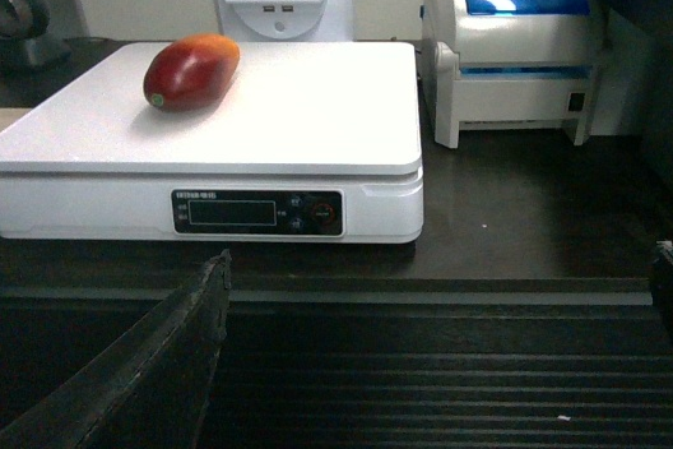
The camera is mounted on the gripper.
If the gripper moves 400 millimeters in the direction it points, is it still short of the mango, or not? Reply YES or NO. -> NO
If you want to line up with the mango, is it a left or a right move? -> Left
